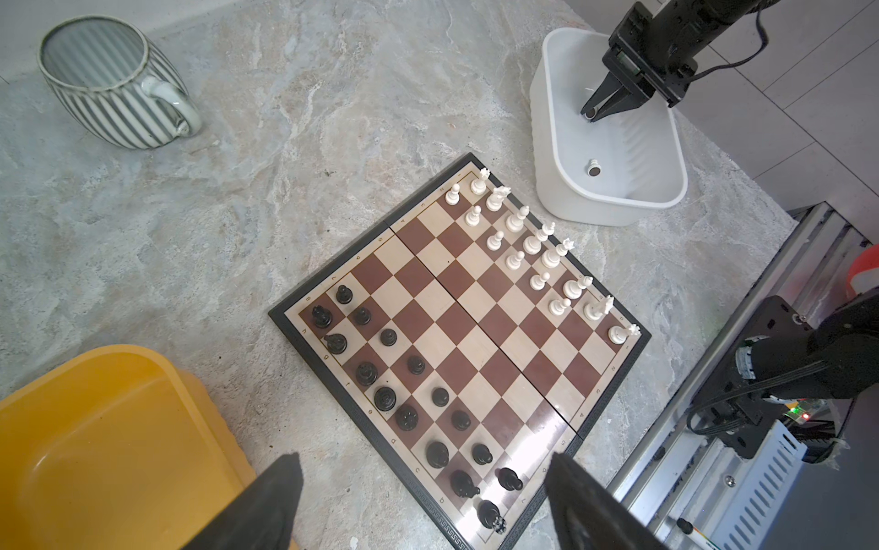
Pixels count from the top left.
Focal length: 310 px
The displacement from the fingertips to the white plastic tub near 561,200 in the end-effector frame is 0.164 metres to the right, 0.019 metres up and 0.299 metres forward.
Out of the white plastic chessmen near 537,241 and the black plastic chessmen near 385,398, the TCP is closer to the black plastic chessmen.
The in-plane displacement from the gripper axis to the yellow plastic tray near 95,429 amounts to 0.271 metres to the left and 0.120 metres down.
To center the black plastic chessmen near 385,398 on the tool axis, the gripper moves 0.032 metres to the left and 0.115 metres down.
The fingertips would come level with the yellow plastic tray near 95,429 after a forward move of 0.122 metres.
